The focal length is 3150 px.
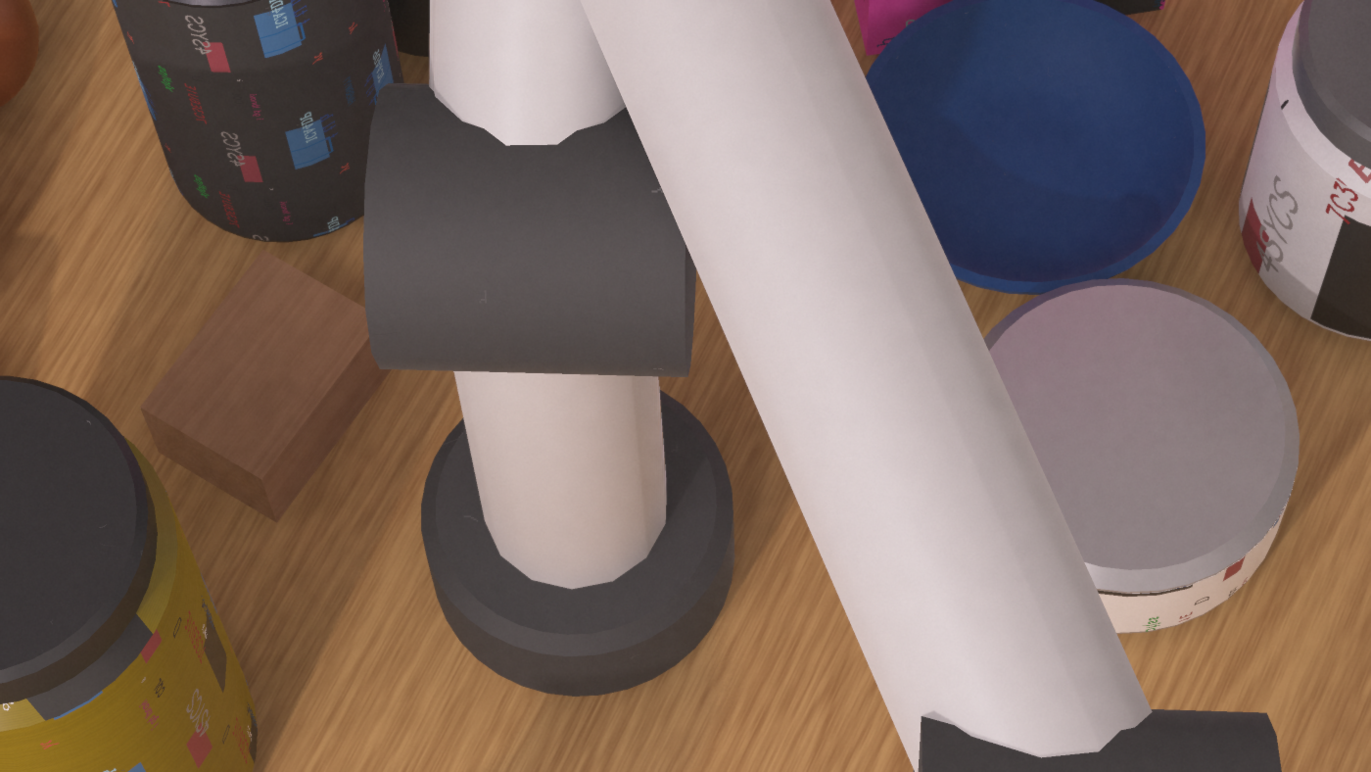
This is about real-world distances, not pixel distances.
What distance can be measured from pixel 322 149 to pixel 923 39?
162 millimetres

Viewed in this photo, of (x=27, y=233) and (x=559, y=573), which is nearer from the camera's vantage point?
(x=559, y=573)

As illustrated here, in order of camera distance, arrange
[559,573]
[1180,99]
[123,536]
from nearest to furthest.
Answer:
[123,536] → [559,573] → [1180,99]

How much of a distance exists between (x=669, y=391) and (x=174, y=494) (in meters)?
0.13

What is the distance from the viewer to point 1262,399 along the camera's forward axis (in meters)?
0.77

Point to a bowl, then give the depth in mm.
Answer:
[1041, 138], 841 mm

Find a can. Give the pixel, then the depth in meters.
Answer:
(1153, 440), 0.767 meters

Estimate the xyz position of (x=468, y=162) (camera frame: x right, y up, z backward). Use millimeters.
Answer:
(-42, 44, -615)

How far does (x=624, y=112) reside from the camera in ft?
2.04

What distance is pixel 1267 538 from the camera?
76.7cm

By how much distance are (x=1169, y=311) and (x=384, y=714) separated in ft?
0.72

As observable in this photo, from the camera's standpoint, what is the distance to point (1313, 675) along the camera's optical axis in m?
0.78

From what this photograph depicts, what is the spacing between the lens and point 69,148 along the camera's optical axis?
85.2 centimetres

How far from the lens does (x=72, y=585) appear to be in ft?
2.11

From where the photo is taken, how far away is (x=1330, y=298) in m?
0.80

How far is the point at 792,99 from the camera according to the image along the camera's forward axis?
0.58 metres

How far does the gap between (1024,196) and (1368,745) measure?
0.559ft

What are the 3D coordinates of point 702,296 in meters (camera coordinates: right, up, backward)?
(0.004, 0.023, -0.827)

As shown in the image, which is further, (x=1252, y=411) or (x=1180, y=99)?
(x=1180, y=99)
